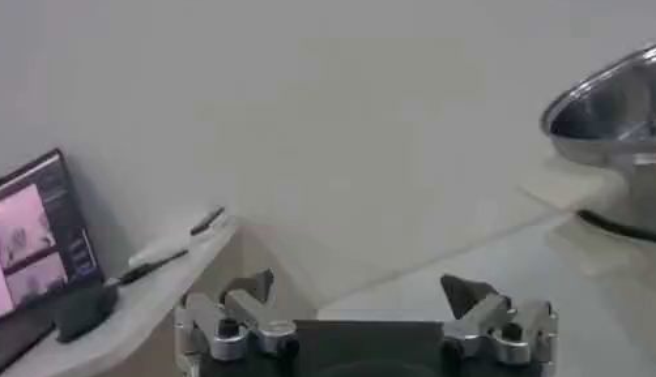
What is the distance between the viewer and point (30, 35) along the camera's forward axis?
0.715 metres

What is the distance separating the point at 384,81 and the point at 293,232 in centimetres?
29.6

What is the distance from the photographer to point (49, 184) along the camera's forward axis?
766 millimetres

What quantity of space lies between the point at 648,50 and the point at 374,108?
34.7 centimetres

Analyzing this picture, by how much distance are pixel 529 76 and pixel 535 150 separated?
11.1 centimetres

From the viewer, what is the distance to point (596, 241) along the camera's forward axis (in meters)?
0.326

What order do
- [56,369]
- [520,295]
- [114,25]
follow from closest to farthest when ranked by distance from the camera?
[56,369], [520,295], [114,25]

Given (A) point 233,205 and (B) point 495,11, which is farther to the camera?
(A) point 233,205

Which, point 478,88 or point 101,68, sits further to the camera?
point 101,68

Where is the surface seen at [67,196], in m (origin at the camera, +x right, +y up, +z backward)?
(-0.455, -0.013, -0.759)

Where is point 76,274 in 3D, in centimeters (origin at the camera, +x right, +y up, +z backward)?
(-43.1, -14.7, -74.9)

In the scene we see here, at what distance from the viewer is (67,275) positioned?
0.754 meters

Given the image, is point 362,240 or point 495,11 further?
point 362,240

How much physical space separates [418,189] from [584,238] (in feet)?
1.160

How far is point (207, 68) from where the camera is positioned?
682mm

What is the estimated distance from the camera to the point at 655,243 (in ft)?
0.890

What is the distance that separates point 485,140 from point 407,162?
0.122 m

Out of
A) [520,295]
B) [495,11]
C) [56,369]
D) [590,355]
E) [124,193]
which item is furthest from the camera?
[124,193]

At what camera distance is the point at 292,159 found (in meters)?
0.705

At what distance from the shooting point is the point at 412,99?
0.643 m

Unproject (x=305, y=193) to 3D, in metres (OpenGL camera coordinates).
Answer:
(-0.037, -0.008, -0.720)

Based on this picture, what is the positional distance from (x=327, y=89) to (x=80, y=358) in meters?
0.463

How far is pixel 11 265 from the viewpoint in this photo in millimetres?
792
